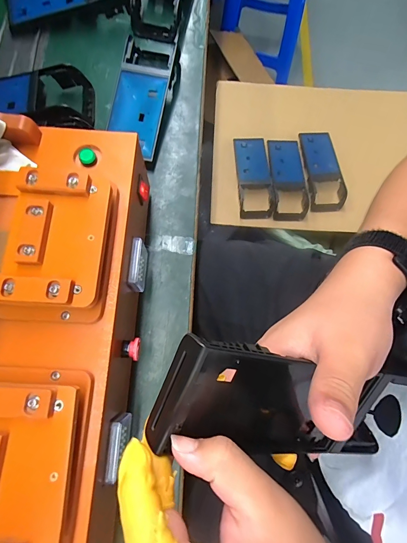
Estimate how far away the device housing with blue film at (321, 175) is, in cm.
74.4
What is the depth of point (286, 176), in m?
0.72
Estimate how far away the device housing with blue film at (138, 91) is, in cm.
46.6
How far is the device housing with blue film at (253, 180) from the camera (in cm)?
73.7
